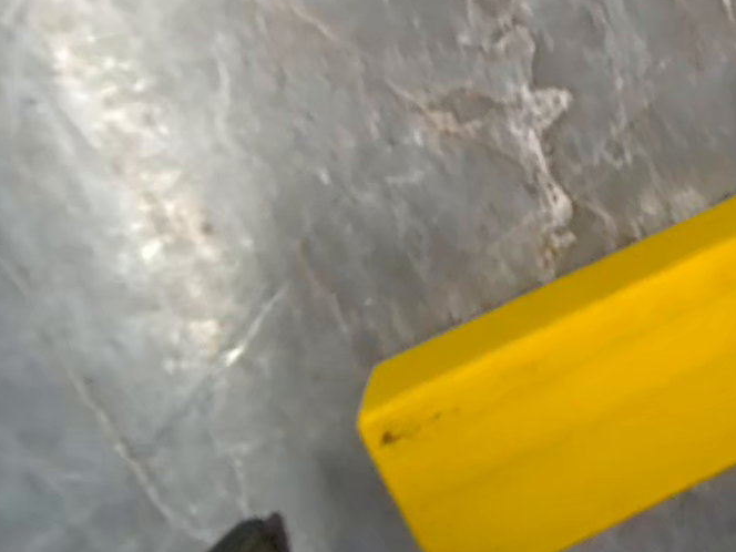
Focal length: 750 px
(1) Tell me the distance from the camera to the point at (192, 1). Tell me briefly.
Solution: About 9.9 cm.
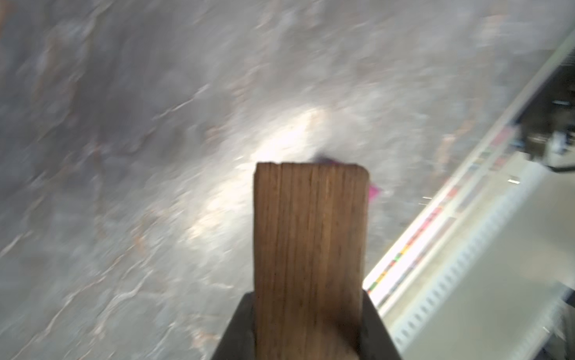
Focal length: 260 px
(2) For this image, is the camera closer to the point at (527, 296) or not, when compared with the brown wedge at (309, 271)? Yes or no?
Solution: no
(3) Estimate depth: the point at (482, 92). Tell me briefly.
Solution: 22.4 cm.
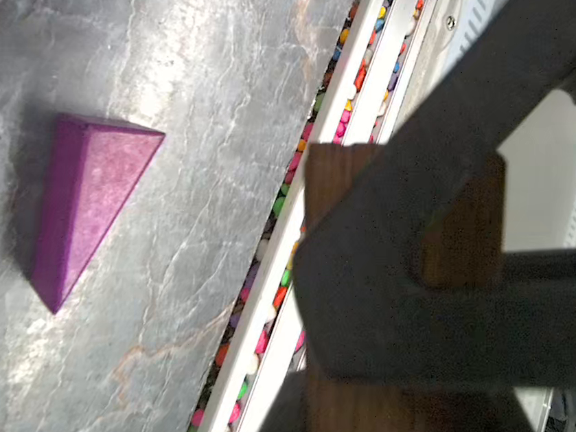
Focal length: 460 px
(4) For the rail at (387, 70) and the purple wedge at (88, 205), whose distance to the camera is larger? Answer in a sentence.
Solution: The rail is further away.
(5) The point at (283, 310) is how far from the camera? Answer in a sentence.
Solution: It's roughly 27.6 cm from the lens.
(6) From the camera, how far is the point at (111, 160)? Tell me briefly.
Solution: About 16.9 cm from the camera.
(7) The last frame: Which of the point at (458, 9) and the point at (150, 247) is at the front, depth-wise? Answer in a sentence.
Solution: I'd say the point at (150, 247).
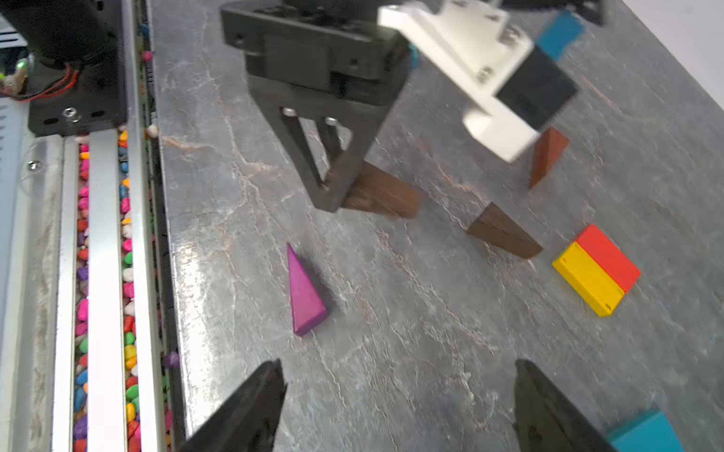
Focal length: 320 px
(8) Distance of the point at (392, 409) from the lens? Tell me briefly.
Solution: Around 24.6 cm.
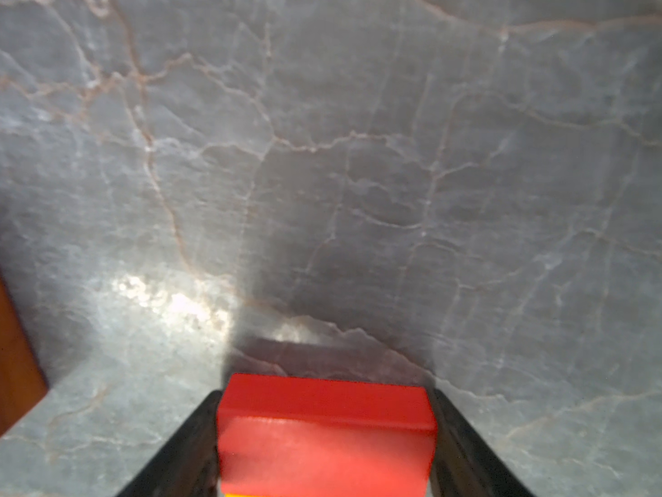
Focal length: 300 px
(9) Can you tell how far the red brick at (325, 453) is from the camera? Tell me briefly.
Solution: Close to 8.3 cm.
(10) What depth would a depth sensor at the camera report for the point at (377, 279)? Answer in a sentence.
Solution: The point at (377, 279) sits about 8.3 cm away.
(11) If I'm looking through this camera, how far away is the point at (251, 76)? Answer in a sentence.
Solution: The depth is 6.7 cm.
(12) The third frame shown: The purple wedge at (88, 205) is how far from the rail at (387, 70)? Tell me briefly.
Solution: Looks like 18.9 cm.
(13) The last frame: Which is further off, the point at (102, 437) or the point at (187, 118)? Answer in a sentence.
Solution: The point at (102, 437) sits farther back.
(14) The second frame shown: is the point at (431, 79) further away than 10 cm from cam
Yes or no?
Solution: yes
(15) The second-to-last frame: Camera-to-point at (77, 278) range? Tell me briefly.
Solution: About 27.6 cm.
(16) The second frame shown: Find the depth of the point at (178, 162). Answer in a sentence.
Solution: That's 14.5 cm.
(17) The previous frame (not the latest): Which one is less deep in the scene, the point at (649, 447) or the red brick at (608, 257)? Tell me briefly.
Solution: The point at (649, 447), it seems.
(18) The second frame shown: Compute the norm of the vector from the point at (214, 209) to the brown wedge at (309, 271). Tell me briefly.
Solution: About 10.3 cm apart.
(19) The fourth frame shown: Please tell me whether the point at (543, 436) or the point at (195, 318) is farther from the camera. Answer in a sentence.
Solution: The point at (195, 318), it's more distant.
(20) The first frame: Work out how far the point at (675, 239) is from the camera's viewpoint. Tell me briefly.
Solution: Maybe 9.5 cm.
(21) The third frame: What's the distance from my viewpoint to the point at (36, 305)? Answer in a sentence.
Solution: It's 20.0 cm away.
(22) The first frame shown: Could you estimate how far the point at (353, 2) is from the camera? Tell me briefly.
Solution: Roughly 9.6 cm.
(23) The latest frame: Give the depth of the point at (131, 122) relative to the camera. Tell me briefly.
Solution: Somewhere near 7.0 cm.
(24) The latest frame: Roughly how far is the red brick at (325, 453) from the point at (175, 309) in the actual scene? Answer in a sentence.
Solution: It comes to 5.5 cm.
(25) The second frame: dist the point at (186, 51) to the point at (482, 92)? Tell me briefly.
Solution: About 24.5 cm.
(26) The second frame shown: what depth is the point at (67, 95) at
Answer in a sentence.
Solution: The camera is 11.7 cm from the point at (67, 95).
